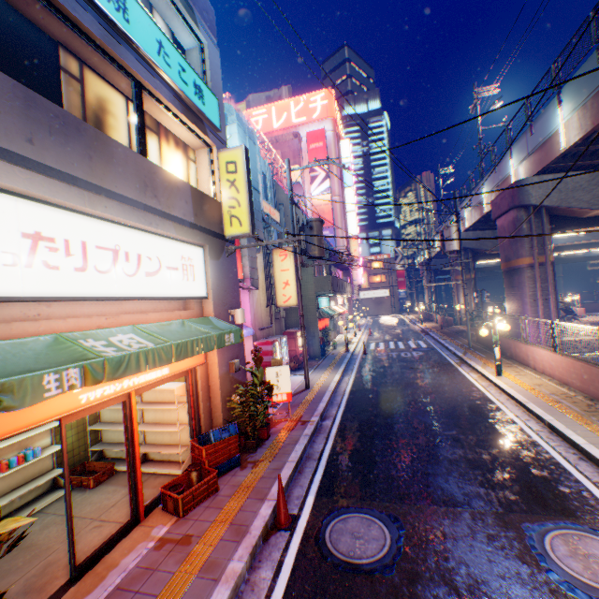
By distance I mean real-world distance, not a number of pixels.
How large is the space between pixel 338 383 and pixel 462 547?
31.0 ft

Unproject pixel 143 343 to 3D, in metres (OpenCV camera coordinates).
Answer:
(-2.52, 0.70, 4.85)

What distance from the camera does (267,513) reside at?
17.5ft

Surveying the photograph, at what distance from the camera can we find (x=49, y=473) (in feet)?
21.4

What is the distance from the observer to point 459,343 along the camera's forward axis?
68.3ft

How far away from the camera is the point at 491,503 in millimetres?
5402

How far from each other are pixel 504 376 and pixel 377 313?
52889mm

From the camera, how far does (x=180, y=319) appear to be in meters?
6.44

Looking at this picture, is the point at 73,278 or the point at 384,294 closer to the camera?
the point at 73,278

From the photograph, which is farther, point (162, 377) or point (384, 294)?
point (384, 294)

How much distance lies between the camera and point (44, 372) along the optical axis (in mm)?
3088

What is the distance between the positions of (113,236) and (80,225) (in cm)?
57

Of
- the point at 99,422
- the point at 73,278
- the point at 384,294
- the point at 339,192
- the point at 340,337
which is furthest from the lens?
the point at 384,294

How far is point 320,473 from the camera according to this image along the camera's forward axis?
269 inches

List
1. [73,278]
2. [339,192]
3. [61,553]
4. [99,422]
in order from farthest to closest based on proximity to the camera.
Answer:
[339,192] > [99,422] > [61,553] > [73,278]

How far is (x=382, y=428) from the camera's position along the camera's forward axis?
350 inches

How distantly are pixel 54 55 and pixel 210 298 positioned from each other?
5.14 meters

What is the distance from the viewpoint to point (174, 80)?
6797mm

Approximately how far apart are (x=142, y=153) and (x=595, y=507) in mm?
10373

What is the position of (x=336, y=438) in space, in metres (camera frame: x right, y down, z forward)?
(1.05, 3.93, 8.48)

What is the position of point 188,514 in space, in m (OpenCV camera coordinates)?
(-2.04, 3.95, 5.50)

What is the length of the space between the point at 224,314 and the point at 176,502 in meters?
4.27

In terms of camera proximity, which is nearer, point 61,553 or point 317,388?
point 61,553
